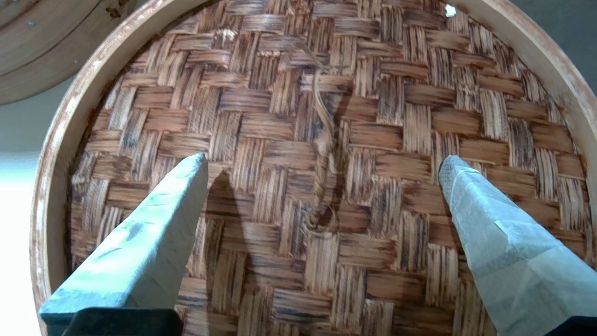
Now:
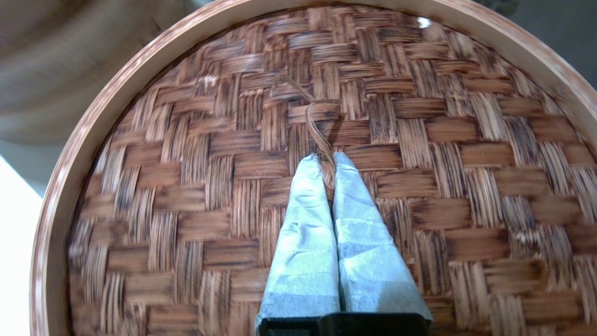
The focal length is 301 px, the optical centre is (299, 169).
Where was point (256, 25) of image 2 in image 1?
out of view
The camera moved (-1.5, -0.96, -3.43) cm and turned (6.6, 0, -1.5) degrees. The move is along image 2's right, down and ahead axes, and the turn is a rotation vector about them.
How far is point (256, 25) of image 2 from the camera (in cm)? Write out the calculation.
Match in image 1: out of view, so can't triangulate
Estimated depth ≈ 19.7 cm
